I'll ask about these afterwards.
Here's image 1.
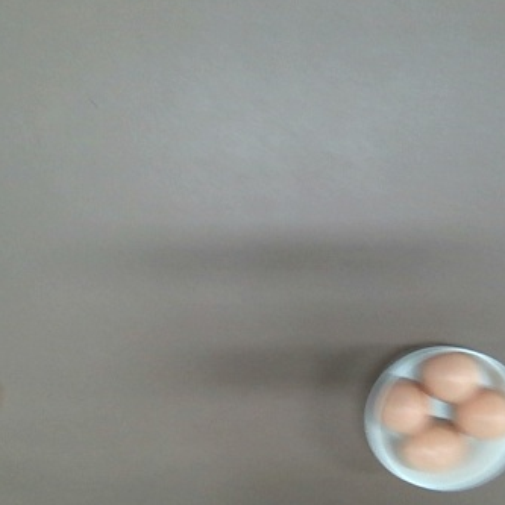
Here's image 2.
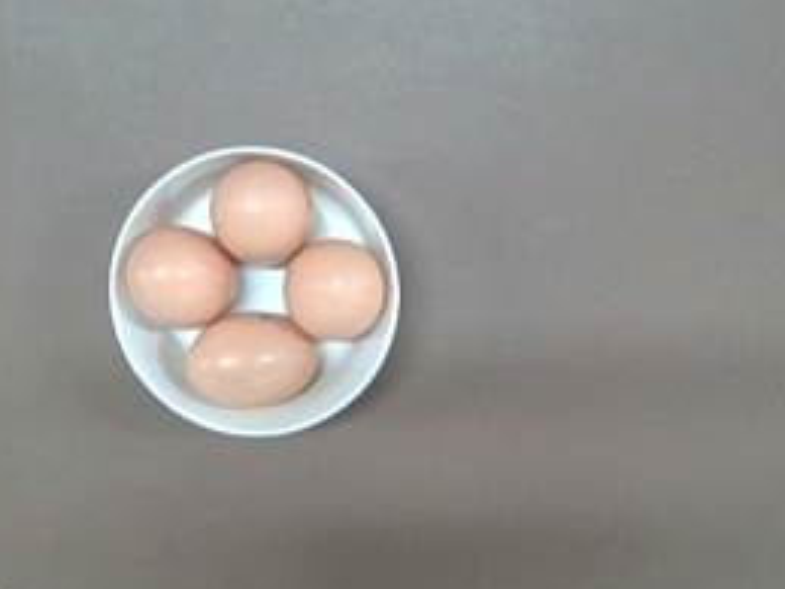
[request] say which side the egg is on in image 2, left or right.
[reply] left
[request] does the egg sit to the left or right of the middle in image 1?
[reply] right
